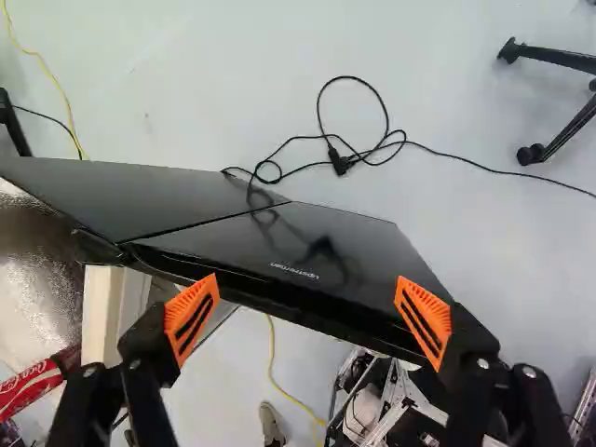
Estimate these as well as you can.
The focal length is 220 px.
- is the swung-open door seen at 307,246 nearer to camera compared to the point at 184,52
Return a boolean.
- True
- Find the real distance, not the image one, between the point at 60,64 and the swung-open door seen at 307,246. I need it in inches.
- 79.0 in
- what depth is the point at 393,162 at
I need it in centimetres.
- 93.3 cm
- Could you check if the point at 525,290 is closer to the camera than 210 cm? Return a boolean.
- True
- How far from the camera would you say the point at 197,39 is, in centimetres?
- 103.4 cm
